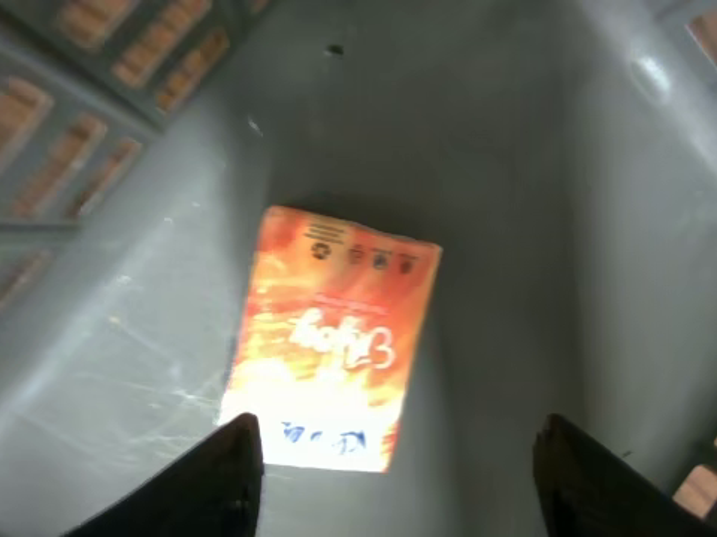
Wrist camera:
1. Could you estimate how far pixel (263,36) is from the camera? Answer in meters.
0.148
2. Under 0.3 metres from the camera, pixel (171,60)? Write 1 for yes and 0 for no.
1
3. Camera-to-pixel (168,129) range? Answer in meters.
0.143
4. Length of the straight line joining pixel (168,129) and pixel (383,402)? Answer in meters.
0.102
